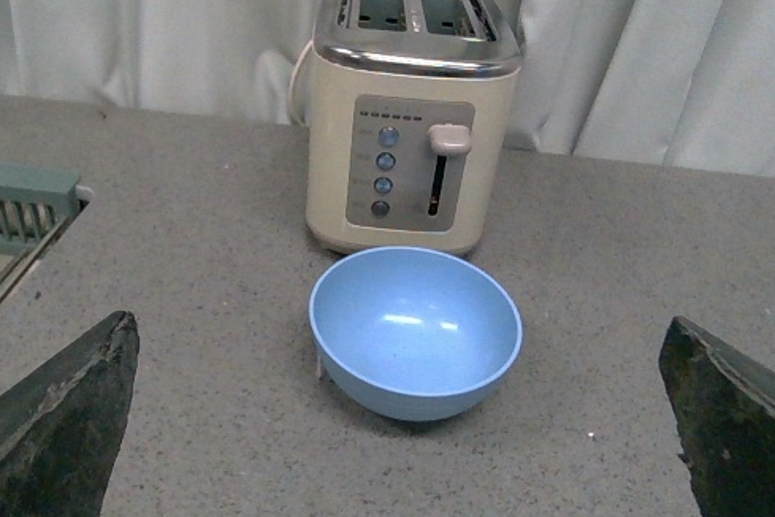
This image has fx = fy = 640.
In this image, the cream toaster sits on the gripper's right.
From the end effector fingertips to the blue bowl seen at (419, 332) it is 36.8 centimeters.
